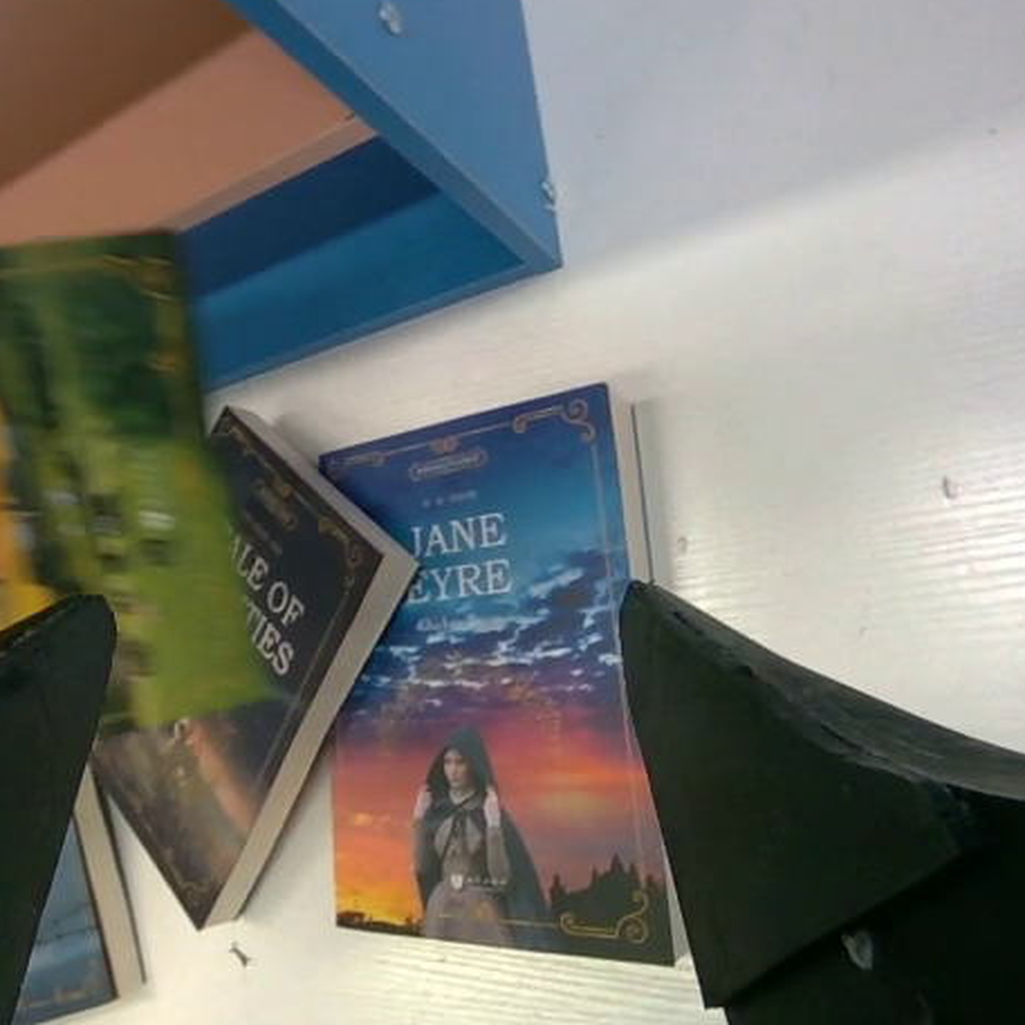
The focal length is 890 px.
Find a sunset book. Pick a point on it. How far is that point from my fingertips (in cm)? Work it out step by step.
Where the fingertips would meet: at (363, 606), depth ~ 14.9 cm
Sunset book: at (492, 801), depth ~ 33.0 cm
Forward = object depth - fingertip depth = 33.0 - 14.9 = 18.1 cm
Right of the fingertips ~ 4.2 cm
Down from the fingertips ~ 9.6 cm
Straight-line distance = sqrt(forward**2 + right**2 + down**2) = sqrt(18.1**2 + 4.2**2 + 9.6**2) = 20.9 cm
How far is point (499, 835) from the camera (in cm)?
32.6
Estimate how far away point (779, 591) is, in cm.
31.0
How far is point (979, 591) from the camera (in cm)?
27.8
